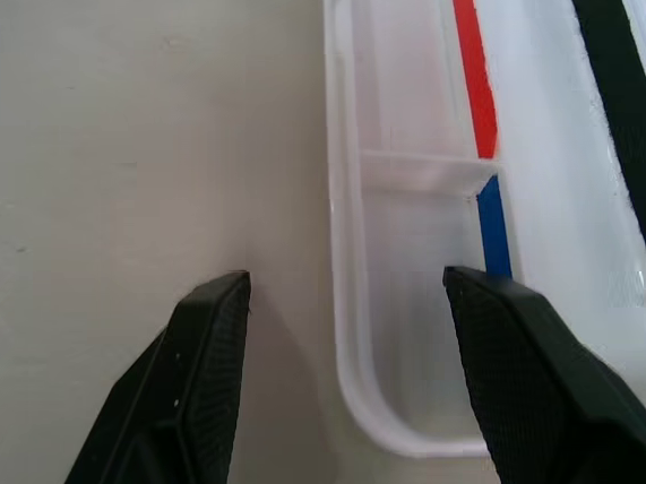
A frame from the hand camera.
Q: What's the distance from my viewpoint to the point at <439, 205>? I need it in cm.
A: Maybe 12.2cm.
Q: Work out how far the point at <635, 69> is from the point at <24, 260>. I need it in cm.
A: Straight line: 18.0cm.
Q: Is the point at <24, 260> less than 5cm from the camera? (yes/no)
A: No.
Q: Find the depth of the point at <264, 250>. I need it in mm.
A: Somewhere near 111mm.
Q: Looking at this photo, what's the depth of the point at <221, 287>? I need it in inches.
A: I'd say 3.4in.
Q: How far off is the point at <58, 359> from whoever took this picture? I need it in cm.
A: 9.7cm from the camera.
